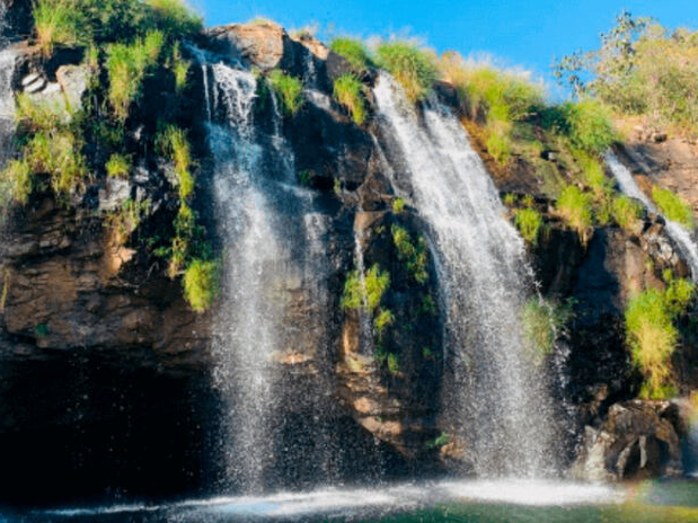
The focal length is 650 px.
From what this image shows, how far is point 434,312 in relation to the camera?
35.4ft

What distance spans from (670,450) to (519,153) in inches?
283

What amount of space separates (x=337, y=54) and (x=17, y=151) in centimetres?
782

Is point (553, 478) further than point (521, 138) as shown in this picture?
No

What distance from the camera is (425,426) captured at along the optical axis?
10279 mm

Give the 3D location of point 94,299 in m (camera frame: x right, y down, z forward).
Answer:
(-3.60, 0.53, 9.22)

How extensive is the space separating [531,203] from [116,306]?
27.8 ft

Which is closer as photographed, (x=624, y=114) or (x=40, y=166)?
(x=40, y=166)

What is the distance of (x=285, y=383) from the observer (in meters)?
9.95

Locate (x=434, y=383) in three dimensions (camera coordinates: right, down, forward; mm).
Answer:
(1369, 1955, 10435)

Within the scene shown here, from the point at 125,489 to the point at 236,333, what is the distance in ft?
9.38

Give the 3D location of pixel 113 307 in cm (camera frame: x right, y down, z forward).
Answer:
(-336, 65, 932)

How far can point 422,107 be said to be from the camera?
1508 cm

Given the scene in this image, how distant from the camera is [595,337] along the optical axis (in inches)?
468

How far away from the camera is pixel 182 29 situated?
1394 centimetres

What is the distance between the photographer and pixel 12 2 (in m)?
11.3

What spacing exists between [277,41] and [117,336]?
7.90 metres

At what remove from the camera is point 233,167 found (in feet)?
36.5

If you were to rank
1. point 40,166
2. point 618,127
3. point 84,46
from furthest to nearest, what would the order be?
point 618,127 > point 84,46 > point 40,166

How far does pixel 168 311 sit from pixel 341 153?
4769 millimetres

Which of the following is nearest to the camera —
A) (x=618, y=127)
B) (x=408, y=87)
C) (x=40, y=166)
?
(x=40, y=166)

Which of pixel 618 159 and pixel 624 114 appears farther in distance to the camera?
pixel 624 114

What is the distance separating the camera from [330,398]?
10.1 m
